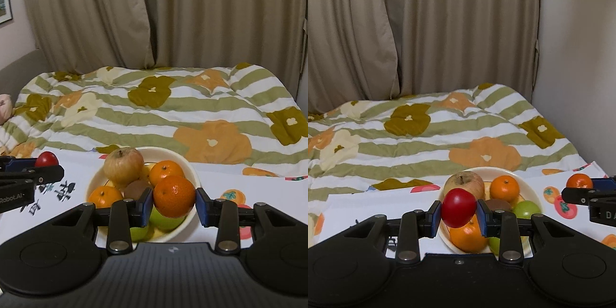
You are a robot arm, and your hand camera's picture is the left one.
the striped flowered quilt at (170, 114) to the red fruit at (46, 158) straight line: 26.2 in
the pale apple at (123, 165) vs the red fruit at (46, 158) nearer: the red fruit
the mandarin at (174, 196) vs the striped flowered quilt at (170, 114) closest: the mandarin
